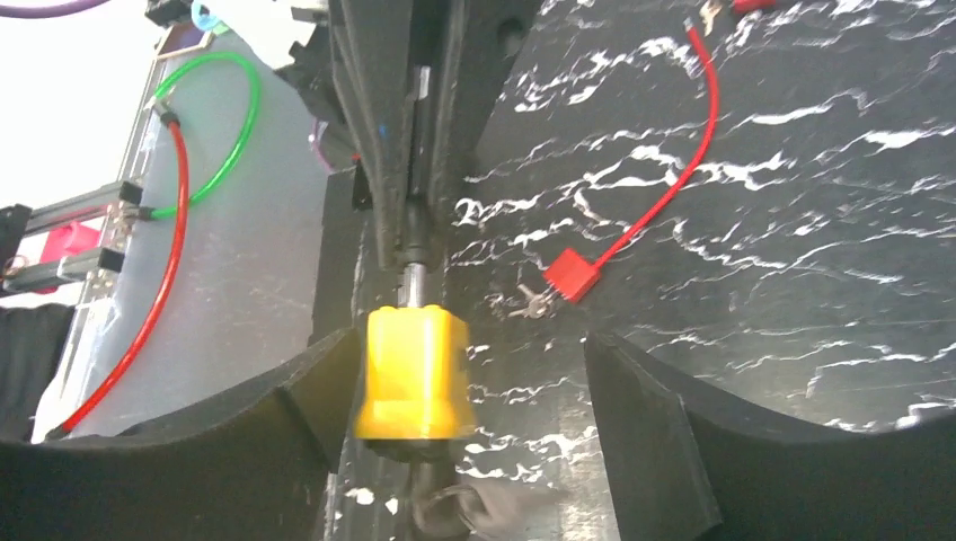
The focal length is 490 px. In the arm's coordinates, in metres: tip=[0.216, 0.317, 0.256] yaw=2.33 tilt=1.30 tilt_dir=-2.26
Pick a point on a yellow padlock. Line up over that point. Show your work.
Yellow padlock: pixel (416, 406)
Spot straight below the gripper: (472, 338)
Gap right in the image ≈ -0.004 m
Gap up in the image ≈ -0.023 m
Image right, in the arm's axes = (cos(yaw), sin(yaw)) = (cos(2.33), sin(2.33)) = (-0.688, 0.725)
Image up, in the arm's axes = (-sin(yaw), cos(yaw)) = (-0.725, -0.688)
Move = gap right * image right + gap up * image up = -0.004 * (-0.688, 0.725) + (-0.023) * (-0.725, -0.688) = (0.019, 0.013) m
Goal = tip + move = (0.216, 0.317) + (0.019, 0.013) = (0.235, 0.330) m
Distance to move = sqrt(0.019^2 + 0.013^2) = 0.023 m
Already lined up (within 0.02 m)? 0.023 >= 0.02, so no
